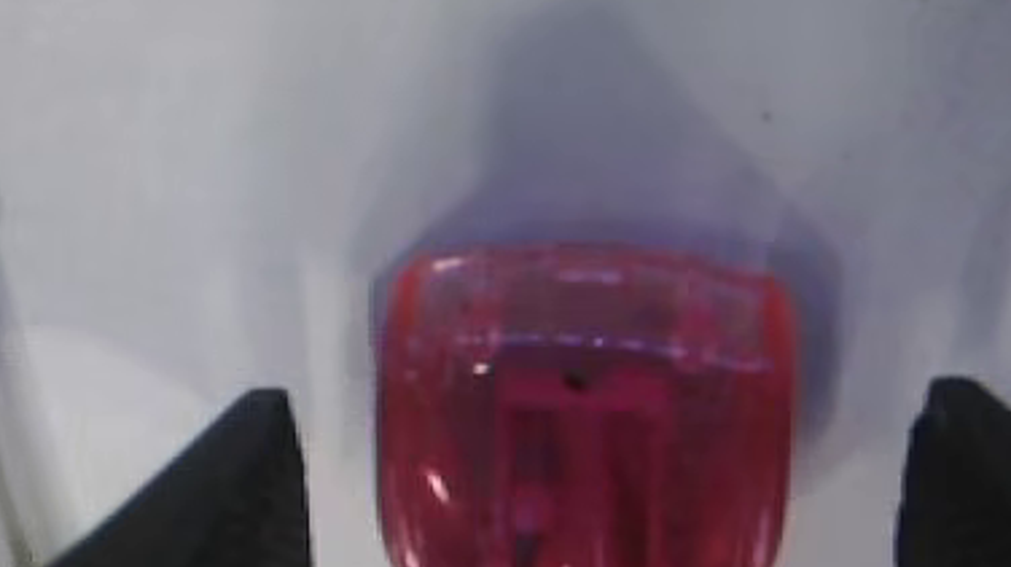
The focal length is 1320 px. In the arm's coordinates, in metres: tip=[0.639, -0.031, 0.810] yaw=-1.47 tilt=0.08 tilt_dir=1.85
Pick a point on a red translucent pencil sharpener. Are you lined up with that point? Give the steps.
Red translucent pencil sharpener: at (587, 409)
Spot straight below the gripper: (594, 420)
Error right in the picture ≈ 0.000 m
Error up in the picture ≈ 0.005 m
Picture right, in the arm's axes = (cos(yaw), sin(yaw)) = (cos(-1.47), sin(-1.47)) = (0.101, -0.995)
Picture up, in the arm's axes = (-sin(yaw), cos(yaw)) = (0.995, 0.101)
Move = error right · picture right + error up · picture up = 0.000 · (0.101, -0.995) + 0.005 · (0.995, 0.101) = (0.005, 0.001) m
Target = tip + move = (0.639, -0.031) + (0.005, 0.001) = (0.644, -0.030) m
Distance to move = √(0.005² + 0.001²) = 0.005 m
Lined up (within 0.02 m)? 0.005 < 0.02, so yes
